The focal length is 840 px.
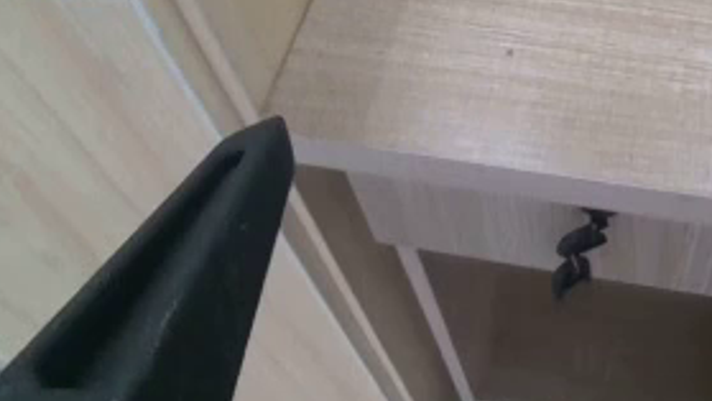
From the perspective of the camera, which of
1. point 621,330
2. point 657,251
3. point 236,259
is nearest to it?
point 236,259

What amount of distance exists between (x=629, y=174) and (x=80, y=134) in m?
0.27

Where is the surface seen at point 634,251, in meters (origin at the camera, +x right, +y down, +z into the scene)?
(0.149, 0.028, 0.430)

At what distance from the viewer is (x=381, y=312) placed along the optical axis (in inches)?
25.42

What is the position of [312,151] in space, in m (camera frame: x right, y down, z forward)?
(-0.019, -0.024, 0.419)

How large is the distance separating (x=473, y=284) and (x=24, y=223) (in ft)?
1.26

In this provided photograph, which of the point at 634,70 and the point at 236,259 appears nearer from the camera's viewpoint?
the point at 236,259

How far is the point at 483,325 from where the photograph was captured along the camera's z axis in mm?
853

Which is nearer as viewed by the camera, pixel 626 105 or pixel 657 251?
pixel 626 105

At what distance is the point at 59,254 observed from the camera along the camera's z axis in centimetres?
60.1

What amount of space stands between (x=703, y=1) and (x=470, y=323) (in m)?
0.46

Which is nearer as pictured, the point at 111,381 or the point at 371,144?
the point at 111,381

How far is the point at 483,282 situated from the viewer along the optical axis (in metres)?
0.82

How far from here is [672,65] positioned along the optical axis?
0.38 meters

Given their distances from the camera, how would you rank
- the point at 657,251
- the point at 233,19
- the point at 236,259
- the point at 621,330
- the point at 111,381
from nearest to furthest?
the point at 111,381 < the point at 236,259 < the point at 233,19 < the point at 657,251 < the point at 621,330

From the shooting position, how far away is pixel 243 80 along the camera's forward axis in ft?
1.30

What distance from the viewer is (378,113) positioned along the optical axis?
405 mm

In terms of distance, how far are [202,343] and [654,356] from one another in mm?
849

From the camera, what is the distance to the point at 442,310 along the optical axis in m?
0.67

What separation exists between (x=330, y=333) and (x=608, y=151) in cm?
30.7

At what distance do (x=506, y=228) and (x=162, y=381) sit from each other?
0.37 meters

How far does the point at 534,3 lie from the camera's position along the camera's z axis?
41.6 centimetres

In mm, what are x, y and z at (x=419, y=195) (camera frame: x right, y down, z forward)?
(35, -3, 444)
